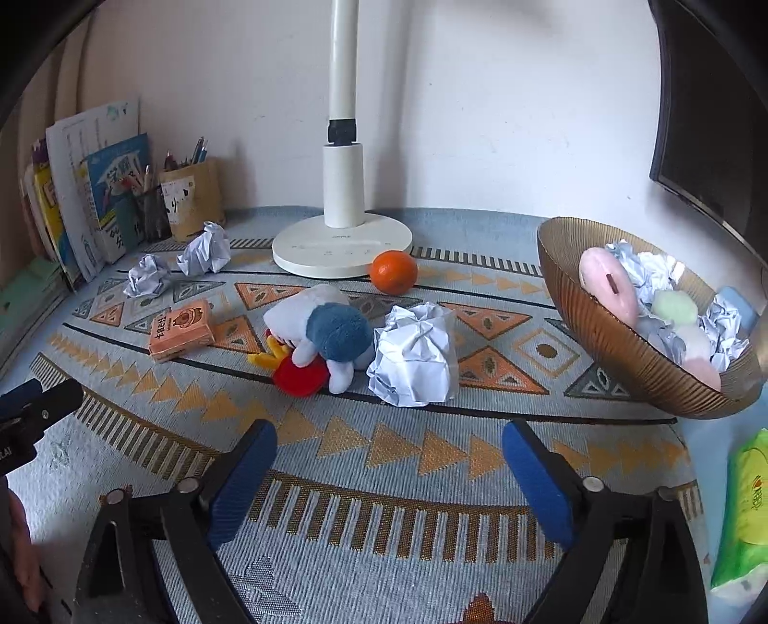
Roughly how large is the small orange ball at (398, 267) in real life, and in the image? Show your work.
Real span ~ 3.8 cm
Edges: (377, 288), (410, 256)
Span in pixels = sqrt((410 - 377)**2 + (288 - 256)**2) = 46 px
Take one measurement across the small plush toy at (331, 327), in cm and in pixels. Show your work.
Real span ~ 5.0 cm
Edges: (292, 362), (355, 308)
Span in pixels = sqrt((355 - 292)**2 + (362 - 308)**2) = 83 px
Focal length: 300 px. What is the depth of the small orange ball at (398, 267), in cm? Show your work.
Distance = focal length * real span / span in pixels = 300 * 3.8 / 46 = 24.8 cm
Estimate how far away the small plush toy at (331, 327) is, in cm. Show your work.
Distance = focal length * real span / span in pixels = 300 * 5.0 / 83 = 18.1 cm
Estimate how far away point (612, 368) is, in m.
0.15
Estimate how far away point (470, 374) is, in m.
0.19
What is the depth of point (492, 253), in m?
0.33
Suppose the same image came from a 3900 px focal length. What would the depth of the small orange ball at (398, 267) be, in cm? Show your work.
Distance = focal length * real span / span in pixels = 3900 * 3.8 / 46 = 322.2 cm
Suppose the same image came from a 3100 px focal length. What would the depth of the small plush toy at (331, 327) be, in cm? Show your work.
Distance = focal length * real span / span in pixels = 3100 * 5.0 / 83 = 186.7 cm
